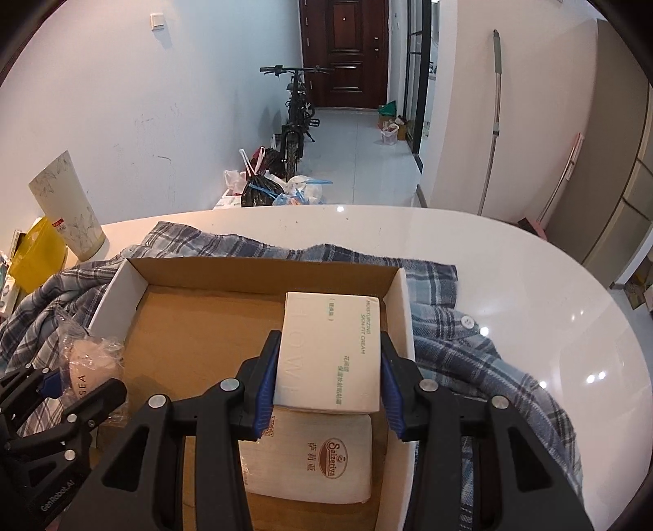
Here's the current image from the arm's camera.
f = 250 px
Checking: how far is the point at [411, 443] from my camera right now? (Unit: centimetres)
9.2cm.

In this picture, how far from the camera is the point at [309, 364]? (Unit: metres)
0.096m.

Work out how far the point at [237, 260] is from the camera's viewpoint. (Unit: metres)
0.169m.

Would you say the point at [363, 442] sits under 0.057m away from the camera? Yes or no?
No.

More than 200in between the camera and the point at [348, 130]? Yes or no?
No.

